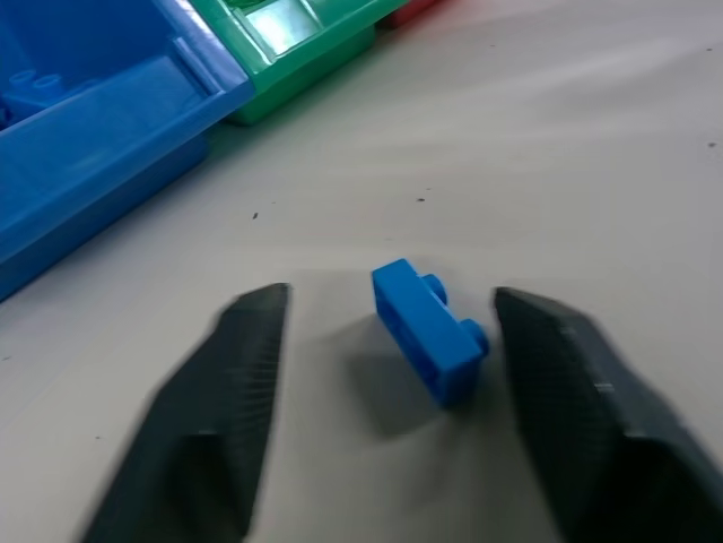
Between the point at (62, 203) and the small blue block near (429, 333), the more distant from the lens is the point at (62, 203).
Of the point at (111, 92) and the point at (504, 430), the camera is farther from the point at (111, 92).
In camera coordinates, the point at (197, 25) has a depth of 15.6 cm.
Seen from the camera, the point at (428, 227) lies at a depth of 13.7 cm.
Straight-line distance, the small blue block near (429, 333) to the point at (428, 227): 5.1 cm.
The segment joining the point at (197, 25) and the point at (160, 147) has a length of 5.0 cm.
